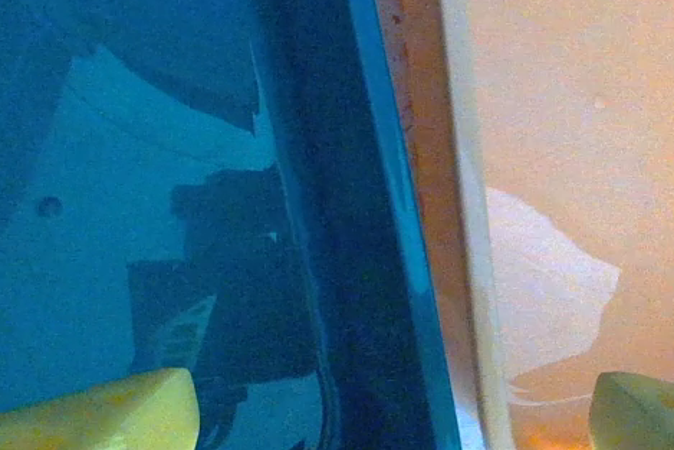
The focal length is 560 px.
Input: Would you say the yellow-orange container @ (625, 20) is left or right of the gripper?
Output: right
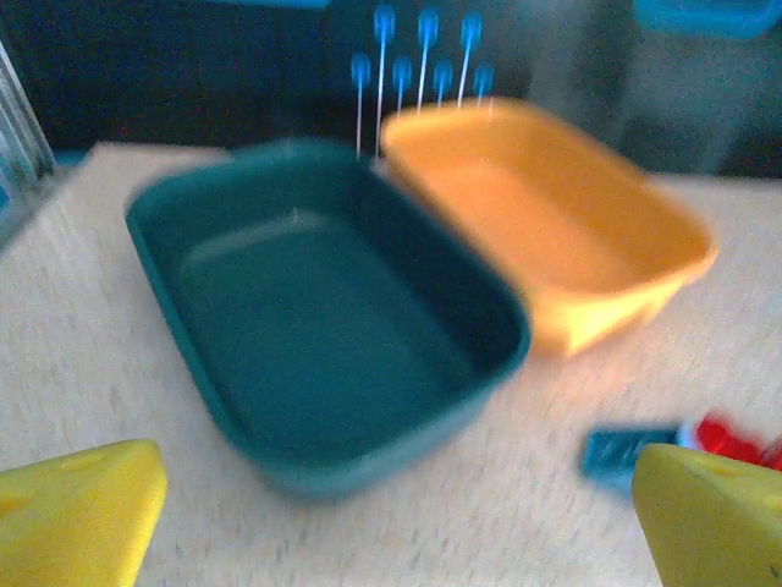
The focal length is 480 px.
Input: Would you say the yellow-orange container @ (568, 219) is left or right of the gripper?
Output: right
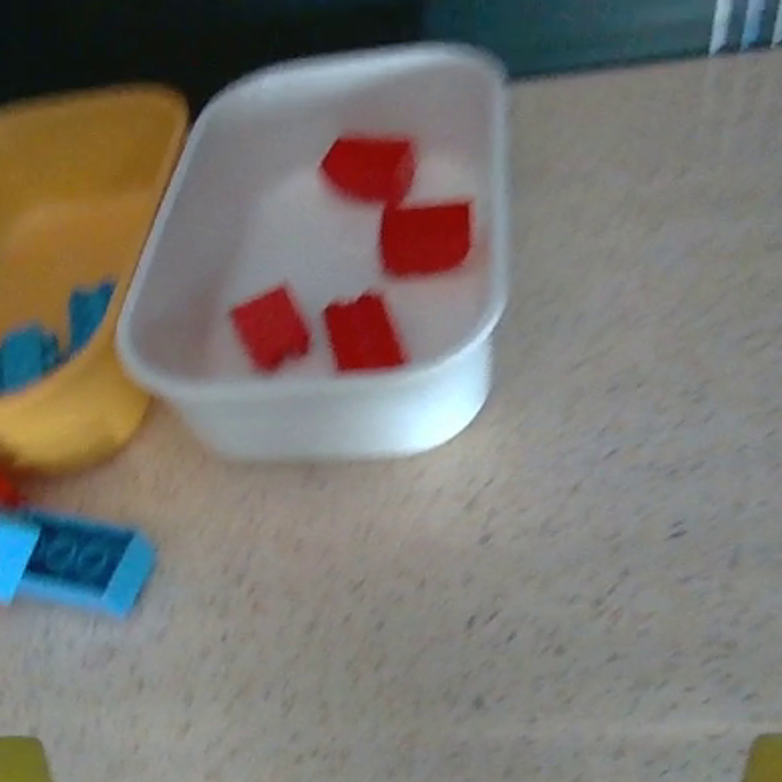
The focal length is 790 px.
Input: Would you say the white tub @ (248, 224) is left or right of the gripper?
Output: left
